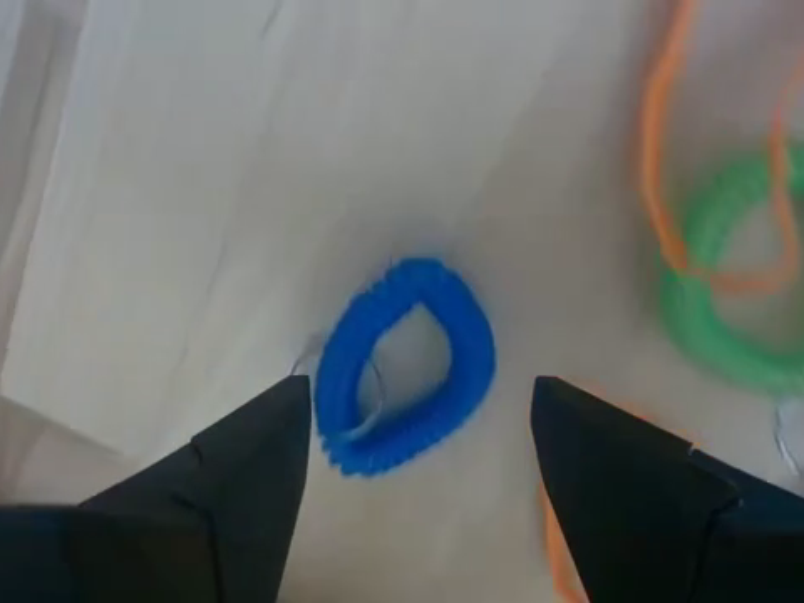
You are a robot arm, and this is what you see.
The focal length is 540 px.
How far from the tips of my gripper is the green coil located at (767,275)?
Approx. 8 centimetres
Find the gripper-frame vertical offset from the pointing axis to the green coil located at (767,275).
Up by 2 centimetres
